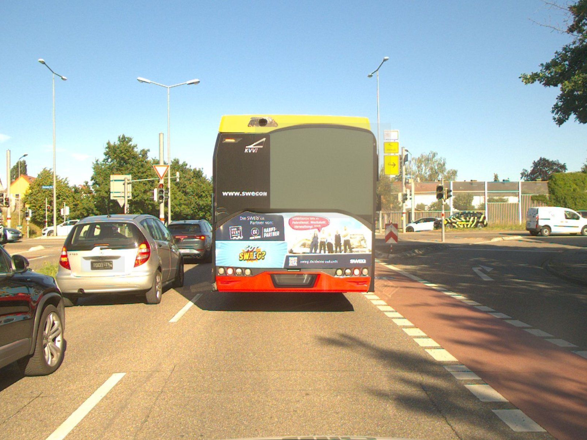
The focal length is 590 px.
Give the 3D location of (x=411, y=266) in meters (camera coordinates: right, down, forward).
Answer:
(3.81, 1.41, 19.11)

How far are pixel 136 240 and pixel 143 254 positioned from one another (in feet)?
0.94

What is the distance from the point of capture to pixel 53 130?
145ft

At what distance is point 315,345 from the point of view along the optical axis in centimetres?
717

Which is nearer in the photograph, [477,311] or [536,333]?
[536,333]

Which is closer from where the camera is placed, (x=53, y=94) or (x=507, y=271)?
(x=507, y=271)

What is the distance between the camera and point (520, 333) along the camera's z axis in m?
8.00

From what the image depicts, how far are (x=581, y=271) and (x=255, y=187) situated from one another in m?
11.0

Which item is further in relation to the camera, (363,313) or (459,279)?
(459,279)

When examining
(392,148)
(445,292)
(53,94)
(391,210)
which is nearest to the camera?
(445,292)

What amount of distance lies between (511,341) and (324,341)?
2.36 meters

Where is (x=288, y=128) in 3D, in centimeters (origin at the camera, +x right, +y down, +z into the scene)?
(-8, -134, 907)

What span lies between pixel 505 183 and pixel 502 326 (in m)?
61.2

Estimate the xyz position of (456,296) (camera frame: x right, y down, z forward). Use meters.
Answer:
(3.23, 1.45, 11.68)

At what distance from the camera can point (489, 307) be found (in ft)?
33.9

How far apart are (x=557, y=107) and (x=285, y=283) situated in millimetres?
9381

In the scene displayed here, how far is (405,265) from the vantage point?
62.8 ft

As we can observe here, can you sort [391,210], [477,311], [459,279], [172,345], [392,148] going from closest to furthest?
[172,345] → [477,311] → [459,279] → [392,148] → [391,210]

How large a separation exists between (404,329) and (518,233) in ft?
114

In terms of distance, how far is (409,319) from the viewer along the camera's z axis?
9.06 meters

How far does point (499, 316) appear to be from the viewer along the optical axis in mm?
9415

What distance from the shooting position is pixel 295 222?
944 centimetres

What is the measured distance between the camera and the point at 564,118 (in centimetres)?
1529
